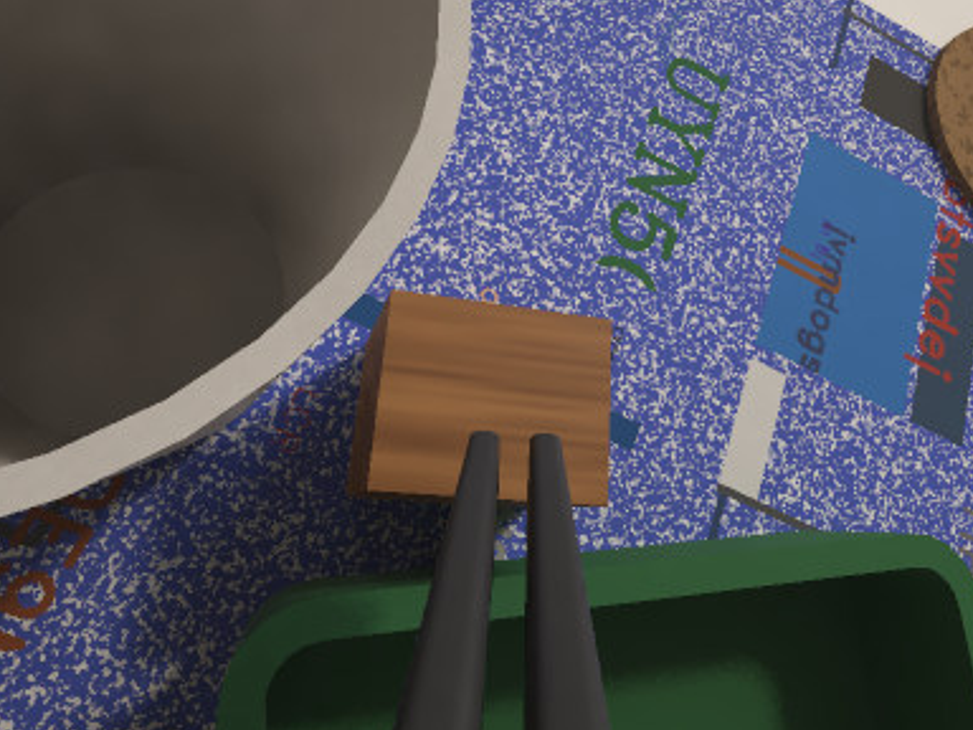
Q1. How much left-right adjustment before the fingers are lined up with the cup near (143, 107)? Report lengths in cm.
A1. Left by 7.1 cm.

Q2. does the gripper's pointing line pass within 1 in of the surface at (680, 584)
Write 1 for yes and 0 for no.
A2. 0

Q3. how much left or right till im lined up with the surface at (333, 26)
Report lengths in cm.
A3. Left by 2.4 cm.

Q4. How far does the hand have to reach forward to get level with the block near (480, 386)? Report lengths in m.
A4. Approximately 0.020 m.

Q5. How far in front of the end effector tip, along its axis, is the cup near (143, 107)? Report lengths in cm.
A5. Approximately 5.3 cm.

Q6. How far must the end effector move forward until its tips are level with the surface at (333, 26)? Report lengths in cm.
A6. Approximately 1.4 cm.

